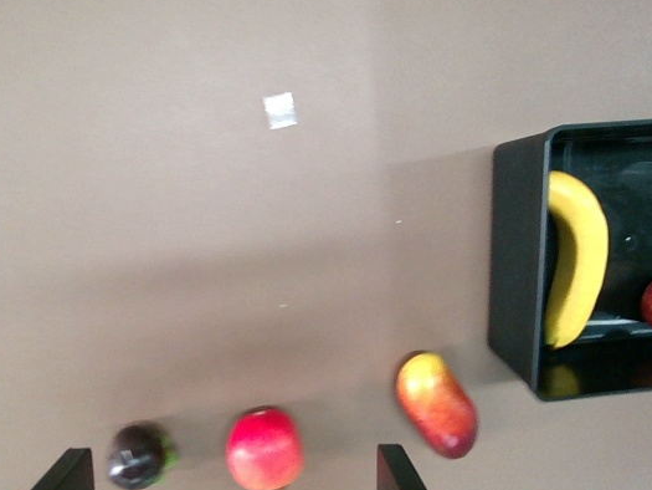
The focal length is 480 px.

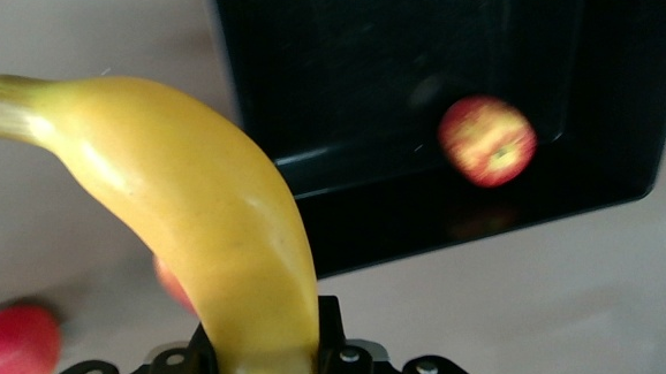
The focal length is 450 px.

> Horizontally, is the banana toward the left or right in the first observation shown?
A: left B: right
B
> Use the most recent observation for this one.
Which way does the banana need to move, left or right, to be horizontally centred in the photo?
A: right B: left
A
